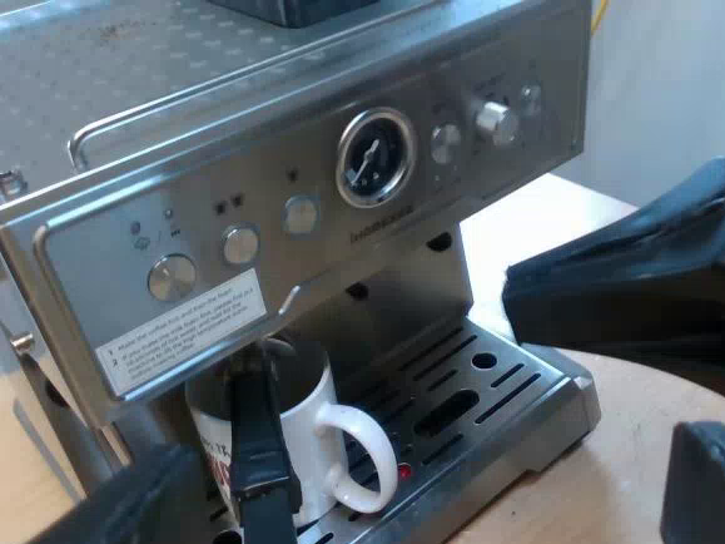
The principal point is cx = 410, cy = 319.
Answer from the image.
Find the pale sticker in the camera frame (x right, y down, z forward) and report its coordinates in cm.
[-10.4, 1.4, 29.1]
